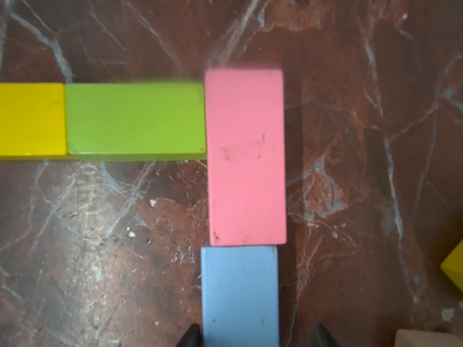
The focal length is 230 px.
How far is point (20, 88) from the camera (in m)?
0.082
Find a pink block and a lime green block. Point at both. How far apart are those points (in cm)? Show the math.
Pink block: pixel (245, 139), depth ≈ 8.4 cm
Lime green block: pixel (135, 122), depth ≈ 8.4 cm
Offset across the image ≈ 4.1 cm
Depth offset = 8.4 - 8.4 = 0.0 cm
Straight-line distance = √(offset across the image² + depth offset²) = √(4.1² + 0.0²) = 4.1 cm
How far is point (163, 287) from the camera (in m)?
0.099
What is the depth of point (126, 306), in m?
0.098
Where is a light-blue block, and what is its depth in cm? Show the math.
Position in the image: (239, 270)
Edge pixels: (203, 326), (278, 325)
Size in the image = √((278 - 203)² + (326 - 325)²) = 75 px
Real size ≈ 2.8 cm
Distance = focal length · real size / size in the image = 230 · 2.8 / 75 = 8.6 cm
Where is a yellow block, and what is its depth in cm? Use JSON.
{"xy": [3, 121], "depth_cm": 8.1}
